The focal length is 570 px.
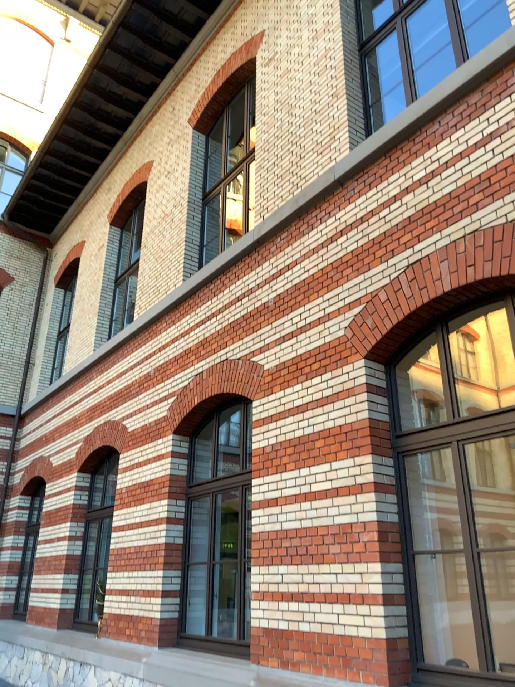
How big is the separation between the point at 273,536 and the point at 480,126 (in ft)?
12.3

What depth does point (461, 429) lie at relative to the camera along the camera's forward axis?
4.08 m

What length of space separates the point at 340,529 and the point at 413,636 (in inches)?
34.1

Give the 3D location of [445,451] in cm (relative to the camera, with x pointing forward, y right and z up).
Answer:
(418, 139, -84)

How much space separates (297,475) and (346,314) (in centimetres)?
145

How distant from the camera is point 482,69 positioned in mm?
4344

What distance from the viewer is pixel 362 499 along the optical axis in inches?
172

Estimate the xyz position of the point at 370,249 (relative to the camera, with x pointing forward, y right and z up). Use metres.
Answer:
(4.90, 0.98, 0.75)

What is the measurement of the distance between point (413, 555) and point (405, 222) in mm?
2589

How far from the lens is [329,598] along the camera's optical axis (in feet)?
14.2

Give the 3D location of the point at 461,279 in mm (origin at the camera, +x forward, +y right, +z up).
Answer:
(4141, 1492, 416)

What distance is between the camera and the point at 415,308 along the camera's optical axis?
14.4 feet

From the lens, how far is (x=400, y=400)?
463cm

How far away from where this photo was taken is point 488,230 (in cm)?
400

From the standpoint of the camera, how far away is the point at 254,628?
489cm

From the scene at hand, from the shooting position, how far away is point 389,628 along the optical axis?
3.98m
